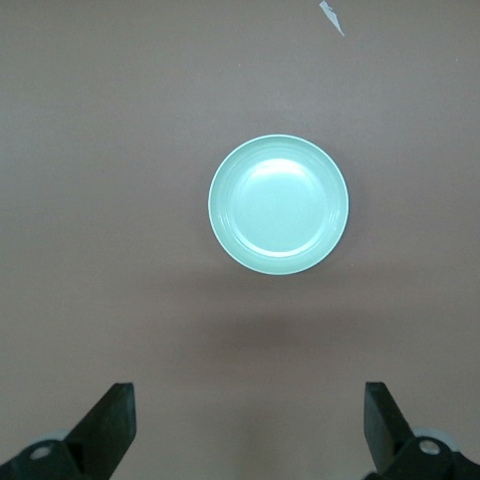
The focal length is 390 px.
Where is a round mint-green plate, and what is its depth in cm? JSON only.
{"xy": [277, 203], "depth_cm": 56.8}
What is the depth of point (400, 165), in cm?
55.8
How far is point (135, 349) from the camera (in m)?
0.613
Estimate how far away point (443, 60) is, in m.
0.534
